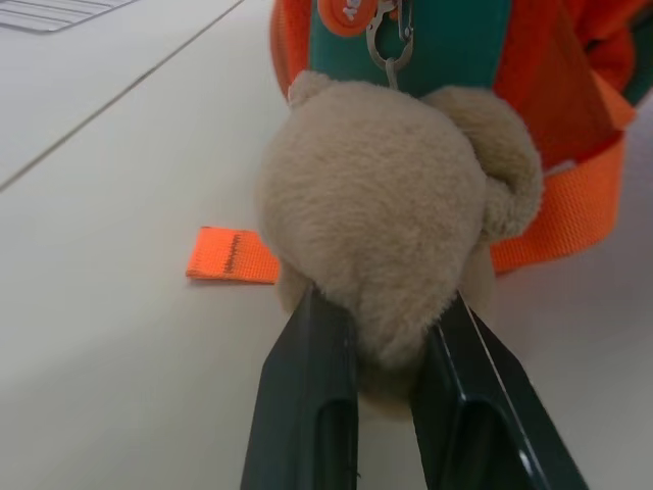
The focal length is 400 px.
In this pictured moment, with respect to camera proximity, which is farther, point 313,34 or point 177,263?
point 177,263

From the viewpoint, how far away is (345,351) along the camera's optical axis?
6.2 centimetres

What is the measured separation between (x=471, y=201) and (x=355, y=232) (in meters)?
0.022

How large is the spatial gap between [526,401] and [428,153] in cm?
4.3

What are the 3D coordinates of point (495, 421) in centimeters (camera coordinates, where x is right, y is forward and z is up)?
(2.5, 5.8, -2.5)

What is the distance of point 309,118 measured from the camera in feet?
0.267

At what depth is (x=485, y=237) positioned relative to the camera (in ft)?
0.268

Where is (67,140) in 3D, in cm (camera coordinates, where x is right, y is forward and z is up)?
(-13.0, 20.0, 5.4)

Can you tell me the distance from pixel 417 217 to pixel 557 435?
0.126ft

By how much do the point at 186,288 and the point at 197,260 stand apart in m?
0.011

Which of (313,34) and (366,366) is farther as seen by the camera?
(313,34)

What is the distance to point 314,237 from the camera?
2.75 inches

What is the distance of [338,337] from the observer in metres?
0.064

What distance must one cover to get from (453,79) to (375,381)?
6.8cm

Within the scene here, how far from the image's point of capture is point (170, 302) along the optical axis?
132 millimetres

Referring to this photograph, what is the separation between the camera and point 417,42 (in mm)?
89

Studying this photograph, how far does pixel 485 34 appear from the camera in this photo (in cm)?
8.7

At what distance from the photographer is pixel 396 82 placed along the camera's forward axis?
9.5cm

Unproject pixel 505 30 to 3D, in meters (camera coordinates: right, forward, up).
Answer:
(0.040, 0.089, 0.049)

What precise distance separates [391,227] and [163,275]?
0.100 metres

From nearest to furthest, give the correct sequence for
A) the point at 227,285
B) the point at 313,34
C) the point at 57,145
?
the point at 313,34, the point at 227,285, the point at 57,145

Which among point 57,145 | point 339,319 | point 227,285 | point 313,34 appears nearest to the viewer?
point 339,319

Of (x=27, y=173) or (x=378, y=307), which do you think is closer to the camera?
(x=378, y=307)
